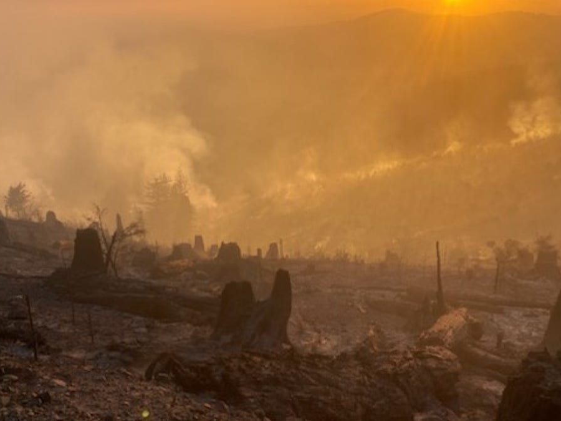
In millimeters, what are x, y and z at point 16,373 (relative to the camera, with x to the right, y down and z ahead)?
(-8220, 5104, 17866)

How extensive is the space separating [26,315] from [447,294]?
108ft

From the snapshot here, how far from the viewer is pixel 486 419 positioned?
23.3 meters

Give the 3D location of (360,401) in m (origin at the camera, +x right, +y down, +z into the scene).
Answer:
(3.02, 7.18, 20.69)

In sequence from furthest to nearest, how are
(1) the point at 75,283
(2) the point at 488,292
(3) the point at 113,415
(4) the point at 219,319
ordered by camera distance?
1. (2) the point at 488,292
2. (1) the point at 75,283
3. (4) the point at 219,319
4. (3) the point at 113,415

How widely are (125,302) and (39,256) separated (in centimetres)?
1874

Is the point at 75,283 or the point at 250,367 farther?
the point at 75,283

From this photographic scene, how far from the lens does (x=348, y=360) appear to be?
75.6ft

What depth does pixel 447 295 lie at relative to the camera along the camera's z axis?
4670cm

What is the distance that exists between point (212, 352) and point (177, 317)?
8690mm

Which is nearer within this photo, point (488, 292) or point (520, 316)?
point (520, 316)

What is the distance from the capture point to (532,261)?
2355 inches

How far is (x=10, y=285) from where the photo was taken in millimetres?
36594

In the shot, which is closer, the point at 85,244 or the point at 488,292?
the point at 85,244

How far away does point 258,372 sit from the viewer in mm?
20830

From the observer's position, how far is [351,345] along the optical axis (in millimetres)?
33724

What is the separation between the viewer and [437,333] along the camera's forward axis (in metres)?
31.0

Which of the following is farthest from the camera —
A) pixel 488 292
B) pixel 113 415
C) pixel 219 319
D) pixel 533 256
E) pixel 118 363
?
pixel 533 256

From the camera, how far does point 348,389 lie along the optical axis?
21032mm

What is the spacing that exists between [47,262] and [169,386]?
32.9 m

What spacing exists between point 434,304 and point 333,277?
19700mm

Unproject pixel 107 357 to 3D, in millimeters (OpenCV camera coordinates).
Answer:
(-7585, 6451, 24917)

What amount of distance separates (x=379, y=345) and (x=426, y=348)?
25.4 feet
